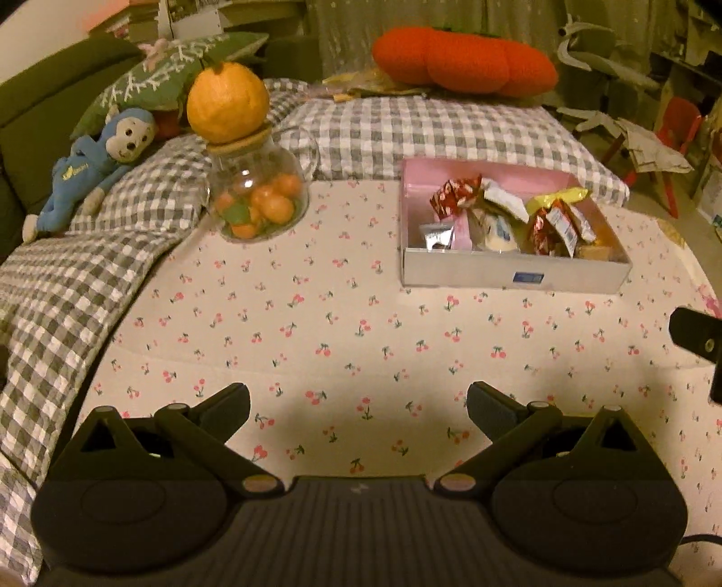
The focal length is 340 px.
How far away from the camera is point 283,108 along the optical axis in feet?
2.138

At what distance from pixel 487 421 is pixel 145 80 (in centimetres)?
74.6

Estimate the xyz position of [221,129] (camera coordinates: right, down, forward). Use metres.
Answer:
(-0.148, -0.192, 0.307)

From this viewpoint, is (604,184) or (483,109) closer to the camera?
(604,184)

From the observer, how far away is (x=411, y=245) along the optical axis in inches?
14.41

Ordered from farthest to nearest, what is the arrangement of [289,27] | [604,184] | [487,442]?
[289,27] > [604,184] > [487,442]

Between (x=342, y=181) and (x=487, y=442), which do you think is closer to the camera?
(x=487, y=442)

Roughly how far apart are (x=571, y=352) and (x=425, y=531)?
0.283m

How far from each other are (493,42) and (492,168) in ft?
0.941

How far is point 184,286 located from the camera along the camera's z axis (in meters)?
0.368

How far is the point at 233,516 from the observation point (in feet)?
0.158

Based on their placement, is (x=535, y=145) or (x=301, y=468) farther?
(x=535, y=145)

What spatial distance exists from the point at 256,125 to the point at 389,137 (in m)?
0.201

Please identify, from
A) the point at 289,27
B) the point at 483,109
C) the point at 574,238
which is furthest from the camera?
the point at 289,27

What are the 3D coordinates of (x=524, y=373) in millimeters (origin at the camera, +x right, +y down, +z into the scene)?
(141, 56, 254)

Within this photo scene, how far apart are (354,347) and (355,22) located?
2.070 m

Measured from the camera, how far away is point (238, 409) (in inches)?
4.88

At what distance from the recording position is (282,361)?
290 mm

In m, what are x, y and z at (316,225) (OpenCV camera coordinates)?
(-0.052, -0.103, 0.413)

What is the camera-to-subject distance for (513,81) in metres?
0.437

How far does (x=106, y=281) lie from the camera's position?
0.315m

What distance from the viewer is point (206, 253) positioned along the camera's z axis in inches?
15.91

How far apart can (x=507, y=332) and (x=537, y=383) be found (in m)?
0.056
